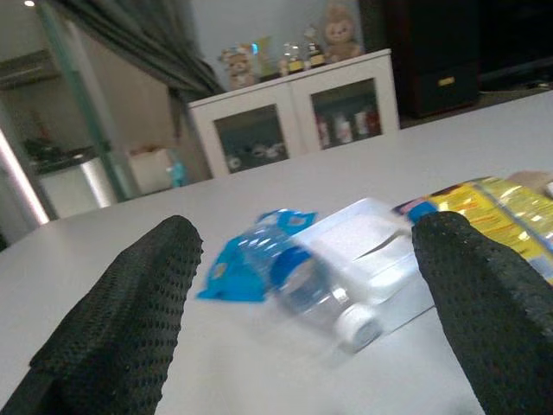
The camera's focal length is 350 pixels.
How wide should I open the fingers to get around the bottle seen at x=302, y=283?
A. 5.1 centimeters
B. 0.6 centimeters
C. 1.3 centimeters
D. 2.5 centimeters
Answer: A
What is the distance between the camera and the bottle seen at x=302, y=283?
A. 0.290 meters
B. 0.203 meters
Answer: A
